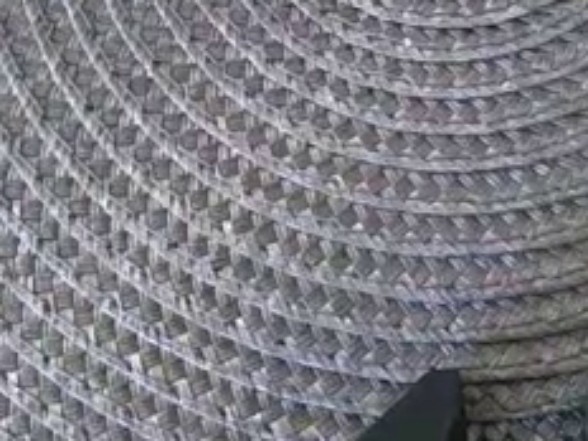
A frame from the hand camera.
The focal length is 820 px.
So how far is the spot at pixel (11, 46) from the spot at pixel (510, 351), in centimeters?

Best guess: 8.2 cm.

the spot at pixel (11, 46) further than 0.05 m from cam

yes

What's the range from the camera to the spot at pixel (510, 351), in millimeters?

The depth is 107 mm.

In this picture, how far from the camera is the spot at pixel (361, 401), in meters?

Depth: 0.110 m.

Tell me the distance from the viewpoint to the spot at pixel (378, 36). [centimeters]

Depth: 11.9 cm.

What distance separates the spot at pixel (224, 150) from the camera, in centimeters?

Estimated at 12.0 cm.

